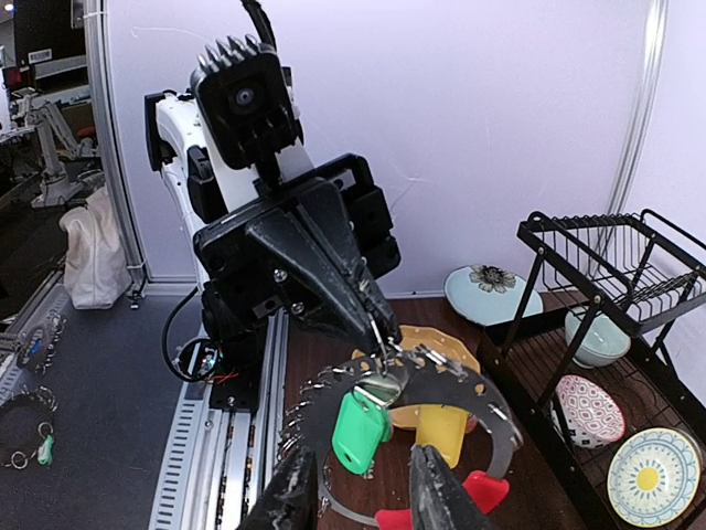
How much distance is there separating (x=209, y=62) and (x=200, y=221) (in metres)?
0.338

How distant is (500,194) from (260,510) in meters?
0.709

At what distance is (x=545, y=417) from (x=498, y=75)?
536 mm

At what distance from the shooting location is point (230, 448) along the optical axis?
42.0cm

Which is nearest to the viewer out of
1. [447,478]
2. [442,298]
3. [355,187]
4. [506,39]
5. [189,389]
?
[447,478]

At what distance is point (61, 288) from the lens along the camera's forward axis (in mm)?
645

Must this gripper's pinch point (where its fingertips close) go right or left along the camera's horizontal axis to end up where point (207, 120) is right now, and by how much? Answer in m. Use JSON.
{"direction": "left", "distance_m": 0.059}

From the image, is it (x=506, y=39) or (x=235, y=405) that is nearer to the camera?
(x=235, y=405)

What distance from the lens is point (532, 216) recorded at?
1.333 ft

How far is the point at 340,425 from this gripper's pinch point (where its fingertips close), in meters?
0.038

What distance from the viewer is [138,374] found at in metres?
0.495

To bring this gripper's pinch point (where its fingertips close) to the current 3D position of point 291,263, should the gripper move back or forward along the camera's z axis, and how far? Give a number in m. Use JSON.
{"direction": "forward", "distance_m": 0.054}

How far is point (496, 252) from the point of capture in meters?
0.750

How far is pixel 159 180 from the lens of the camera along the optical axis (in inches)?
23.39

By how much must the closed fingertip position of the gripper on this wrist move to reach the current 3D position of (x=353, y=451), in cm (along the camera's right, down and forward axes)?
(-0.3, 1.4, 3.3)

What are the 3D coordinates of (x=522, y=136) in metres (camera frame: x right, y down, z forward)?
(0.304, -0.231, 0.621)

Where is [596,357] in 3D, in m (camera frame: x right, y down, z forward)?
(0.355, 0.142, 0.468)

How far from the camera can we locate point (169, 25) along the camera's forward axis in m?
0.457

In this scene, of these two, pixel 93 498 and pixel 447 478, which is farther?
pixel 93 498

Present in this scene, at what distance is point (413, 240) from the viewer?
715 mm

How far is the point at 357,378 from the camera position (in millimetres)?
128

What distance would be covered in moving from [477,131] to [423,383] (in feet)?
1.926

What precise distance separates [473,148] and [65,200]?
1.194m

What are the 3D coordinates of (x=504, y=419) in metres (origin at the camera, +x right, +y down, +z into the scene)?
(0.056, 0.060, 0.127)

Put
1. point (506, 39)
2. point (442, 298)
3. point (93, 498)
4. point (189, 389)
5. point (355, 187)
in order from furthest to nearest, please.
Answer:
1. point (442, 298)
2. point (506, 39)
3. point (189, 389)
4. point (93, 498)
5. point (355, 187)

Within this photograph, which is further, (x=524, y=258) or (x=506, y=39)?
(x=524, y=258)

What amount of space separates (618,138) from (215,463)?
0.919m
